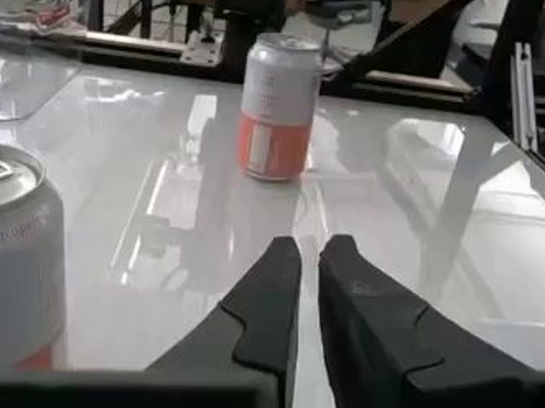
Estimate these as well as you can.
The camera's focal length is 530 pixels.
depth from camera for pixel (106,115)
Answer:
Approximately 23 inches.
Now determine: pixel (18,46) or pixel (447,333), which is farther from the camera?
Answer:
Pixel (18,46).
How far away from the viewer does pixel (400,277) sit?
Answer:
Approximately 16 inches.
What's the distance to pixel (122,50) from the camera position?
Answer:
Approximately 31 inches.
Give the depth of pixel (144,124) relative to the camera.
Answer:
Approximately 23 inches.
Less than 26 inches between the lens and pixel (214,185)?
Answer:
Yes.
